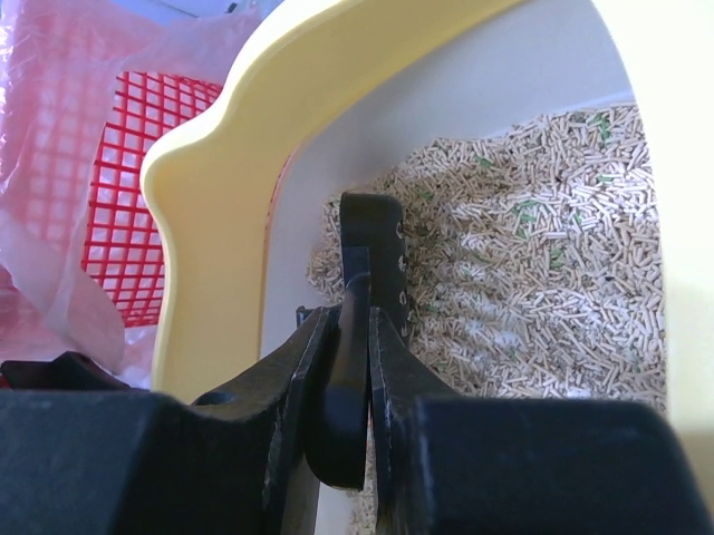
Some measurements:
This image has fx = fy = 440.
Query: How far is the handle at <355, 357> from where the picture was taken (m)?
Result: Looks like 0.110 metres.
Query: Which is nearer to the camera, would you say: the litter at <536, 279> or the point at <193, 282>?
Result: Looks like the litter at <536, 279>.
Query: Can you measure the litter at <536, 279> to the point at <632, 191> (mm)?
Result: That's roughly 55 millimetres.
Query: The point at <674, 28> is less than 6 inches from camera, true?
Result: Yes
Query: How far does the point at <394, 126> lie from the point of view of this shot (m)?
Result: 0.234 metres, roughly.
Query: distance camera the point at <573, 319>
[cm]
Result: Close to 18.9 centimetres.
